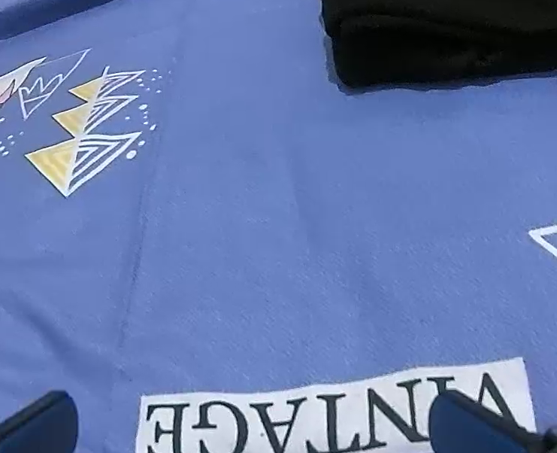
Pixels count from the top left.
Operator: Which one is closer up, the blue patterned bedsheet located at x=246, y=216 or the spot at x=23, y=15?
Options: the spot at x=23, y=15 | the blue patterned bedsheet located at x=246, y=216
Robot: the blue patterned bedsheet located at x=246, y=216
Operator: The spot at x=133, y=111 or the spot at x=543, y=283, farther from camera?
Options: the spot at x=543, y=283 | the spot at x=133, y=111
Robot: the spot at x=133, y=111
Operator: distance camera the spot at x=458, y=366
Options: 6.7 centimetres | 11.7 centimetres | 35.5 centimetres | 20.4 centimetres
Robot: 20.4 centimetres
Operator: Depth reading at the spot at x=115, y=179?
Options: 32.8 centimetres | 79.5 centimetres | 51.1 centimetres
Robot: 32.8 centimetres
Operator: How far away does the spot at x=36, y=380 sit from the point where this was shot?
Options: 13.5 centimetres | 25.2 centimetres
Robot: 25.2 centimetres
